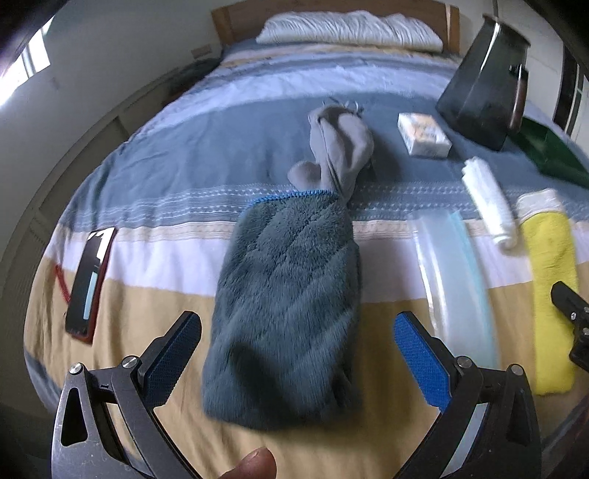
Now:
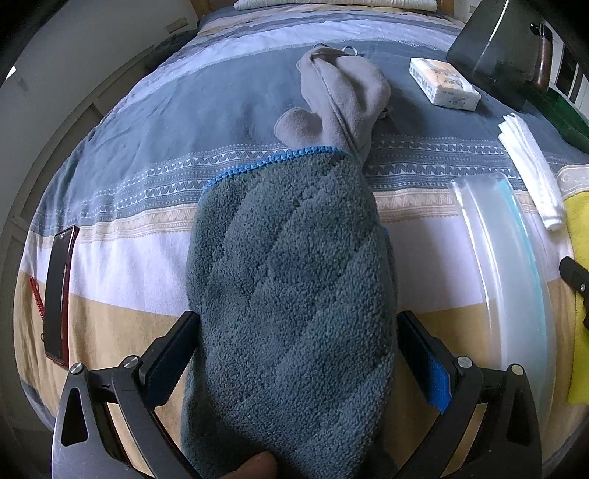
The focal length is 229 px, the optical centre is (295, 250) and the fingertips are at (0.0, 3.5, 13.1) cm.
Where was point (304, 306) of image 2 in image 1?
[306, 276]
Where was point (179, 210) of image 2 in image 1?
[216, 224]
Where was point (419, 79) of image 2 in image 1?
[403, 132]
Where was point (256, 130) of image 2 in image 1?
[275, 173]
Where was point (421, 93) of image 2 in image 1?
[403, 145]
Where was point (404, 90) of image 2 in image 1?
[388, 143]
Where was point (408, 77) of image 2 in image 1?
[395, 130]
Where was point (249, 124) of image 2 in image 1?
[269, 167]
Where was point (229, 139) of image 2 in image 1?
[254, 178]
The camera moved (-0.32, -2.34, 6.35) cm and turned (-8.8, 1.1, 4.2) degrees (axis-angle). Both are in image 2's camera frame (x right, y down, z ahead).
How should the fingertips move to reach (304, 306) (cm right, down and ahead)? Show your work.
In image 1: (306, 276)
Lens distortion: small
Without the rotation = (306, 276) rotated by (8.8, -1.1, -4.2) degrees = (302, 240)
Parallax in y = 240 − 306 = -66 px
Pixels from centre = 240 − 250 = -10 px
Depth = (focal length × move down − pixels from centre × move ahead) ÷ parallax = (229 × (-2.34) − (-10) × 6.35) ÷ (-66) = (-535.86 − (-63.5)) ÷ (-66) = -472.36 ÷ (-66) = 7.2 cm
Right of the camera = (x − centre x) × depth ÷ focal length = (304 − 295) × 7.2 ÷ 229 = 0.3 cm
Down from the camera = (y − centre y) × depth ÷ focal length = (306 − 250) × 7.2 ÷ 229 = 1.8 cm
Offset = (right, down, depth) − fingertips = (0.3, 1.8, 7.2) − (0.0, 3.5, 13.1) = (0.3, -1.7, -5.9) cm
Between the fingers? no
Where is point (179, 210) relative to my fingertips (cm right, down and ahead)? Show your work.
In image 1: (216, 224)
Lens distortion: too large to triangulate
Depth by eye ≈ 14.5 cm
Right of the camera ≈ -8.2 cm
Down from the camera ≈ -2.9 cm
Offset = (right, down, depth) − fingertips = (-8.2, -2.9, 14.5) − (0.0, 3.5, 13.1) = (-8.2, -6.4, 1.4) cm
Between the fingers? no
